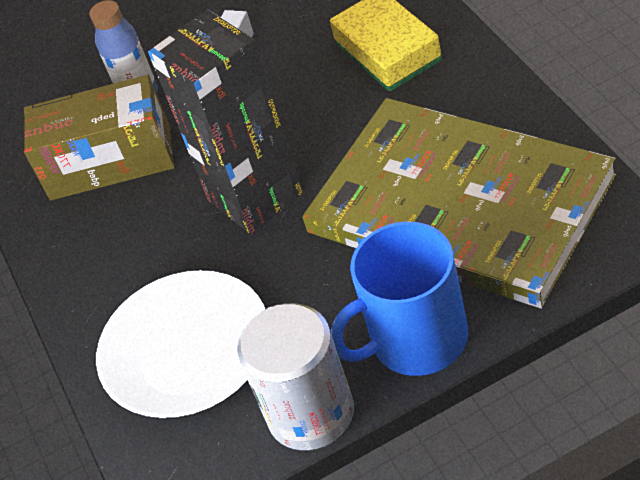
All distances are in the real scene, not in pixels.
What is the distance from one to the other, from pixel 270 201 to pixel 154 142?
5.54 inches

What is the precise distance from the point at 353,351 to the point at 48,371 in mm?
1408

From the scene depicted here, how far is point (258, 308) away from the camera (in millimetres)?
1150

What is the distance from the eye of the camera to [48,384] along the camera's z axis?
7.752ft

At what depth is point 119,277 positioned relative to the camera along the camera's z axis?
1236 mm

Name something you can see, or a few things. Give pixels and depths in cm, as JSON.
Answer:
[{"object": "book", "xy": [467, 194], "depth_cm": 118.3}, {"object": "bottle", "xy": [118, 44], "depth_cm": 132.4}]

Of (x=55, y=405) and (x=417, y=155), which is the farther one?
(x=55, y=405)

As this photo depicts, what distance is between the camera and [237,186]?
3.902 ft

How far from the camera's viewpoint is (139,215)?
128.3 cm

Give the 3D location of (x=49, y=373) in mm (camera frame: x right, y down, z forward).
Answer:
(-492, 243, 2379)

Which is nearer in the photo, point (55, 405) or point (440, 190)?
point (440, 190)

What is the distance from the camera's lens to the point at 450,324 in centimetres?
106.4

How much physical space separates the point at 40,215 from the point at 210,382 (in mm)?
298

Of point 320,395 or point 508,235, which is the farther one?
point 508,235

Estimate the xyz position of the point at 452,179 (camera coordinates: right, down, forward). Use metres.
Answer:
(0.121, -0.055, 1.199)

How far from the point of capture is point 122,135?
1.27 m

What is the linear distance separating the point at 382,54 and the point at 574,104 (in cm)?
130.8

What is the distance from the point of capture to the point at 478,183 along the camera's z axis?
46.81 inches
